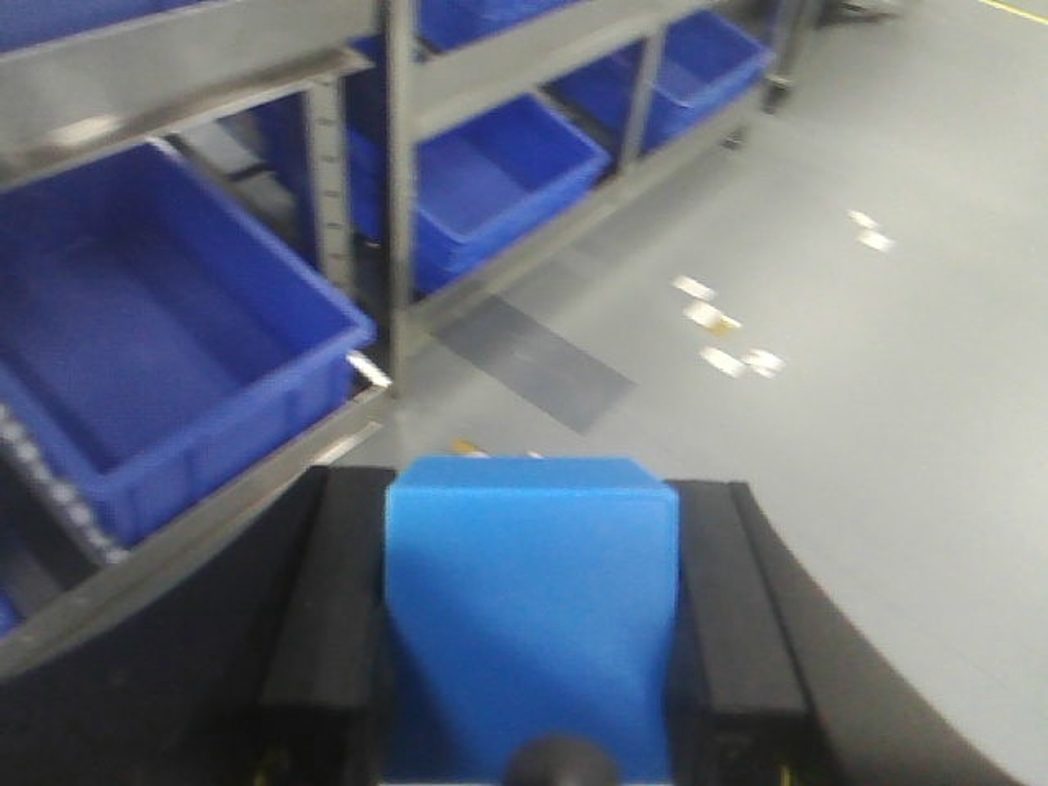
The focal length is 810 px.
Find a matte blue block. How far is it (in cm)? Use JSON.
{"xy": [533, 565], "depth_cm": 9.6}
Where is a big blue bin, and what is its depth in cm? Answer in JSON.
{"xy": [172, 344], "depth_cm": 104.6}
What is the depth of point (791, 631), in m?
0.082
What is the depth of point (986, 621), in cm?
122.1
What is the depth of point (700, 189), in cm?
199.4
